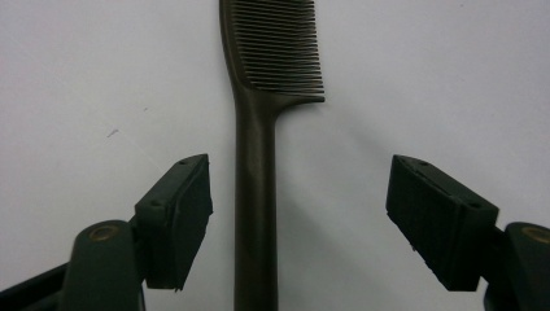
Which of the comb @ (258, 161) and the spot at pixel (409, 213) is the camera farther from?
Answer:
The comb @ (258, 161)
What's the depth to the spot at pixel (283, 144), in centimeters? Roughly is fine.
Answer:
15 cm
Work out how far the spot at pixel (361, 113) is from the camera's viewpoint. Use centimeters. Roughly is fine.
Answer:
15 cm
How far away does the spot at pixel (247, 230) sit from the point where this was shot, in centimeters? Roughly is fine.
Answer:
12 cm
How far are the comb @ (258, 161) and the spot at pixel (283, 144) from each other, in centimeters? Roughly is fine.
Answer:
2 cm
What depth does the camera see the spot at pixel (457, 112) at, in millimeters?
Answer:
158 mm
